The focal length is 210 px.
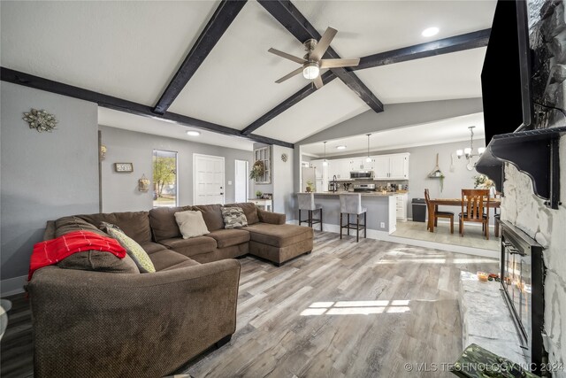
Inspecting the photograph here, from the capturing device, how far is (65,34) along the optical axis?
2.04 metres

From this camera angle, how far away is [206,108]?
3.69 meters

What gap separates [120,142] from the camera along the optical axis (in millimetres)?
4629

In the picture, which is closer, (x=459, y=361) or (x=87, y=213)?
(x=459, y=361)

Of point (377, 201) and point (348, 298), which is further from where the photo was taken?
point (377, 201)

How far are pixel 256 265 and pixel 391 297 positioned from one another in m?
1.80

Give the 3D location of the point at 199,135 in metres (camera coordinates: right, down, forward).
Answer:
(-2.05, -1.32, 5.07)

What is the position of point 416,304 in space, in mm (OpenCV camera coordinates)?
(1341, 1160, 2068)

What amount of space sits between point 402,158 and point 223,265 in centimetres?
677

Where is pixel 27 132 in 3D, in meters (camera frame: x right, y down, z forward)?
(-2.95, -0.65, 2.39)

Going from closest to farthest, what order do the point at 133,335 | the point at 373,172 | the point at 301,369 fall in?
the point at 133,335, the point at 301,369, the point at 373,172

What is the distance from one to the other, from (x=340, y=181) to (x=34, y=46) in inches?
295

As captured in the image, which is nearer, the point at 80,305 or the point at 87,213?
the point at 80,305

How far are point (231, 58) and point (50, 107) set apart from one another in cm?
228

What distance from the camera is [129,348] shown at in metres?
1.12

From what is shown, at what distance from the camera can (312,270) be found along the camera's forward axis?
291 cm

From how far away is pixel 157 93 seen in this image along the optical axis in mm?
3131

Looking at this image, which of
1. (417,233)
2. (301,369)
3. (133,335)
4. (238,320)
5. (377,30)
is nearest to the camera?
(133,335)

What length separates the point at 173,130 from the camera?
15.6ft

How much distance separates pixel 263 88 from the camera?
11.4ft

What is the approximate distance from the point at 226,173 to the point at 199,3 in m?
5.10

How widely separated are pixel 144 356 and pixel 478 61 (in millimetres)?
4395

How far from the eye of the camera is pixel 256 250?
10.8 ft
